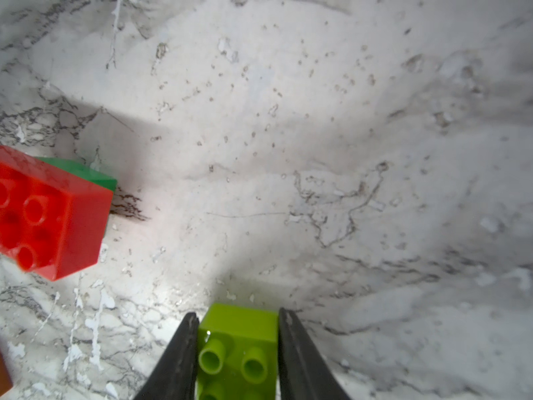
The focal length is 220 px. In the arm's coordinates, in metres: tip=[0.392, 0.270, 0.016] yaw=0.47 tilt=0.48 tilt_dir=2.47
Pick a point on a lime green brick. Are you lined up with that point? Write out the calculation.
Lime green brick: at (237, 338)
Where the gripper would land: (235, 326)
Error right in the image ≈ 0.004 m
Error up in the image ≈ 0.006 m, after correcting for the viewing angle (in raw pixels, the point is below the landing spot)
Image right, in the arm's axes = (cos(yaw), sin(yaw)) = (cos(0.47), sin(0.47)) = (0.892, 0.453)
Image up, in the arm's axes = (-sin(yaw), cos(yaw)) = (-0.453, 0.892)
Move = error right × image right + error up × image up = 0.004 × (0.892, 0.453) + 0.006 × (-0.453, 0.892) = (0.001, 0.007) m
New position = tip + move = (0.392, 0.270) + (0.001, 0.007) = (0.393, 0.277) m
Distance to move = √(0.001² + 0.007²) = 0.007 m
Lined up (within 0.02 m)? 0.007 < 0.02, so yes
